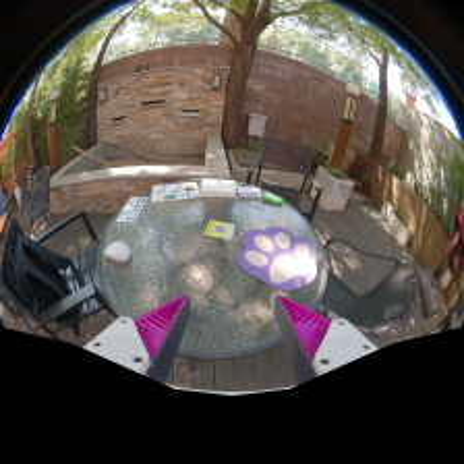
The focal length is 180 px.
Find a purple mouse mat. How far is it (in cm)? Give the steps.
Pixel: (278, 255)
Edges: (242, 237), (313, 277)
Span in the image = √((313 − 242)² + (277 − 237)²) = 81 px
Physical span ≈ 25.8 cm
Distance from the camera = focal length × physical span / span in the image = 180 × 25.8 / 81 = 57.3 cm
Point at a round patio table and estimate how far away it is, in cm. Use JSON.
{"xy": [197, 280], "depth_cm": 44.9}
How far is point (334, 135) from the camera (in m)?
3.363
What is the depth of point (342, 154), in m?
2.370
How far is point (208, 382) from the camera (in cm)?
73.9
